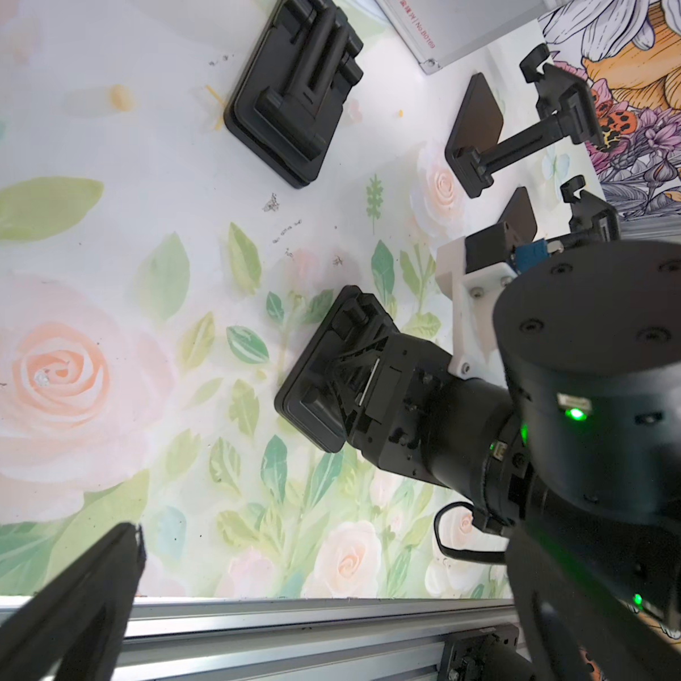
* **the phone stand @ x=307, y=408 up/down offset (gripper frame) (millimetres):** 85 down
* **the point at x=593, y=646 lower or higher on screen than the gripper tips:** lower
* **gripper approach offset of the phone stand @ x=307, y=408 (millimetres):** 161
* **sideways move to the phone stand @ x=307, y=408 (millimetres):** 15 left
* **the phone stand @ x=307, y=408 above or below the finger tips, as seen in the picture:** above
